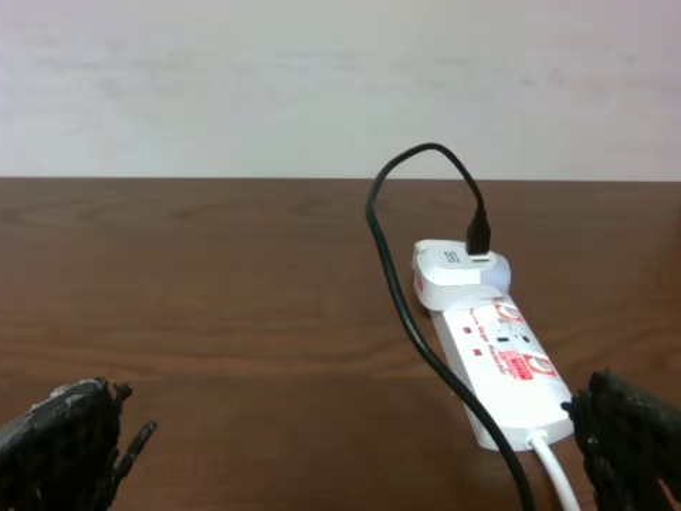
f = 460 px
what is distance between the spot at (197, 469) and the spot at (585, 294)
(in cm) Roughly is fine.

34 centimeters

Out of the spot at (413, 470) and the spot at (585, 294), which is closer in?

the spot at (413, 470)

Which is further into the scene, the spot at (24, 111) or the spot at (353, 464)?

the spot at (24, 111)

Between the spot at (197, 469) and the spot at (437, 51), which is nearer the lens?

the spot at (197, 469)

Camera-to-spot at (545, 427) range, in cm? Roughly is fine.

26 centimeters

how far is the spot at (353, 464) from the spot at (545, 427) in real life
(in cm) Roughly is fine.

11 centimeters

